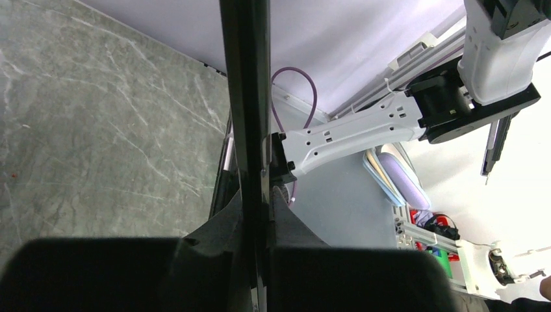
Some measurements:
the point at [370, 157]/the point at [528, 194] farther from lens: The point at [528, 194].
the point at [466, 105] depth estimate: 14.1 in.
camera depth of the point at [453, 170]: 58.3 in.
the point at [517, 124] distance from lens: 44.1 in.
range to the point at [119, 151]: 17.1 in.
the point at [314, 182] depth from viewpoint: 25.3 in.
